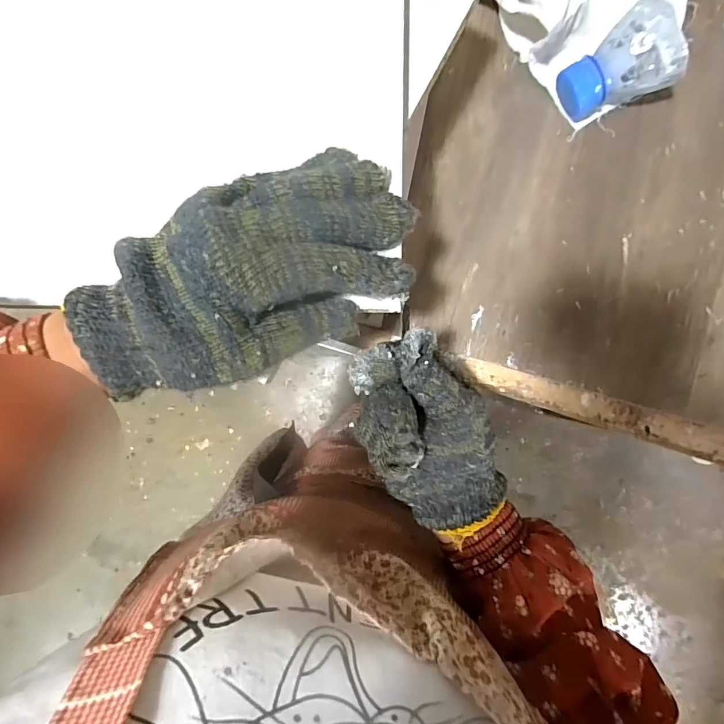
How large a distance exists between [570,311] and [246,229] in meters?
0.237

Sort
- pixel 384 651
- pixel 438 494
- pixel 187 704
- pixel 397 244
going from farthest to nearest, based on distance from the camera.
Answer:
pixel 438 494
pixel 397 244
pixel 384 651
pixel 187 704

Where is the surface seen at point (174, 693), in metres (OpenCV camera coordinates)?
(-0.065, 0.115, 0.154)

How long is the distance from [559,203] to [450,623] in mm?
284

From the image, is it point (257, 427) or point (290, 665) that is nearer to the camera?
point (290, 665)

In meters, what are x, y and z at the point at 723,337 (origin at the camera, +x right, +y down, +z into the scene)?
(0.259, -0.017, 0.303)

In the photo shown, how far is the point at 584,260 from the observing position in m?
0.314

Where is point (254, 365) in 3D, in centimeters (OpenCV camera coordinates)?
(-5.0, 0.2, 20.7)

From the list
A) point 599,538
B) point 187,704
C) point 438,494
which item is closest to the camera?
point 187,704

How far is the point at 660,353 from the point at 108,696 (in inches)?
14.04

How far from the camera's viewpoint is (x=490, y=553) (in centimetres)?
26.9

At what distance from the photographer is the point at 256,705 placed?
0.155 metres

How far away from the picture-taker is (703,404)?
300mm

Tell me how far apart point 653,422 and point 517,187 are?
7.86 inches

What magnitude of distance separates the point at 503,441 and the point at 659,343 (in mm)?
866

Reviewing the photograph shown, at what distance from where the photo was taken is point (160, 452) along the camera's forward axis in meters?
1.179

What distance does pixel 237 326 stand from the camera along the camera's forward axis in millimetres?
196

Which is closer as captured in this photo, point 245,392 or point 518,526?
point 518,526

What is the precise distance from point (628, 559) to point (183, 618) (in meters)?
1.245

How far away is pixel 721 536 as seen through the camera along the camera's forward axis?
107.5cm

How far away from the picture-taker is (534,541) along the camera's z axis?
0.271 metres

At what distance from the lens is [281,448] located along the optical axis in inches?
20.98

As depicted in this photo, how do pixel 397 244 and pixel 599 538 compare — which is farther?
pixel 599 538
